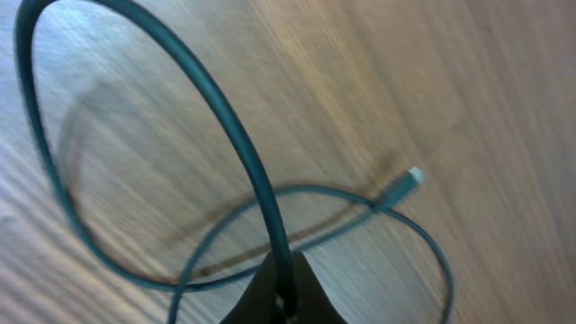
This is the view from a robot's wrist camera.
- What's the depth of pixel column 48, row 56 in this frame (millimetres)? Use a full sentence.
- Seen from the camera, pixel column 48, row 56 lies at a depth of 120 millimetres.
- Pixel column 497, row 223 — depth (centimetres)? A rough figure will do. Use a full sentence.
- The depth of pixel column 497, row 223 is 26 centimetres.
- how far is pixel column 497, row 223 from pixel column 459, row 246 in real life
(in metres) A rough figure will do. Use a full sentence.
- In the real scene, pixel column 459, row 246 and pixel column 497, row 223 are separated by 0.05 metres, point to point.
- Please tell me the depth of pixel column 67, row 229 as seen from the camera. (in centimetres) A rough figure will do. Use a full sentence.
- From where the picture was taken, pixel column 67, row 229 is about 13 centimetres away.
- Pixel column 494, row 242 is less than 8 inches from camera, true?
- No.
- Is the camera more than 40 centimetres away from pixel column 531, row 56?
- No.
